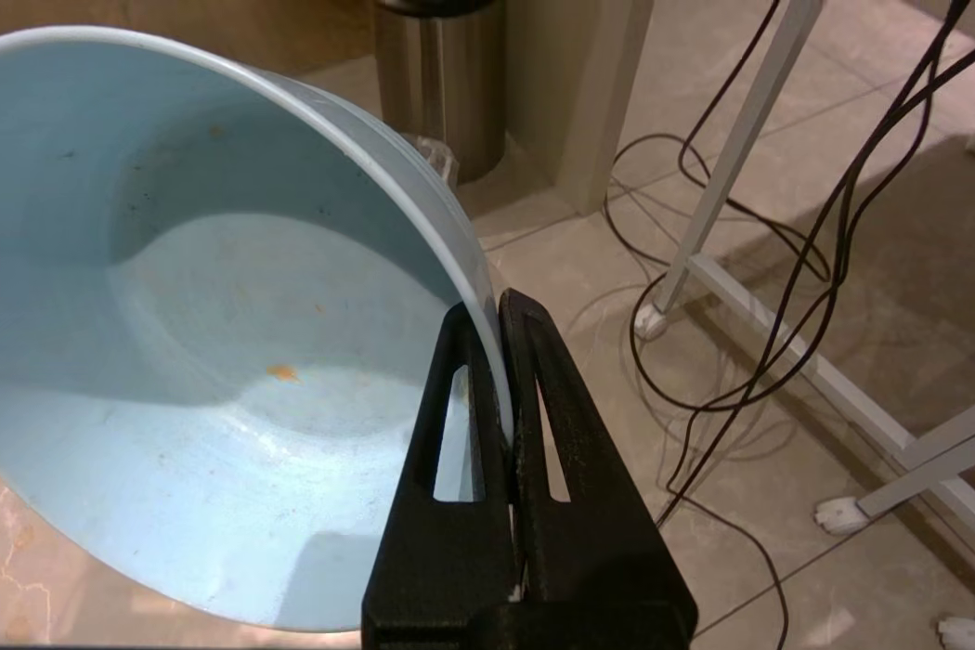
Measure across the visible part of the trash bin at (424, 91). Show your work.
Physical size ≈ 20.0 cm
Endpoints: (380, 91), (504, 91)
Size in pixels = 504 − 380 = 124 px
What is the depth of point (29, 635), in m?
0.683
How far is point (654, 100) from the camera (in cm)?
117.5
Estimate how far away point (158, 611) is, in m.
0.688
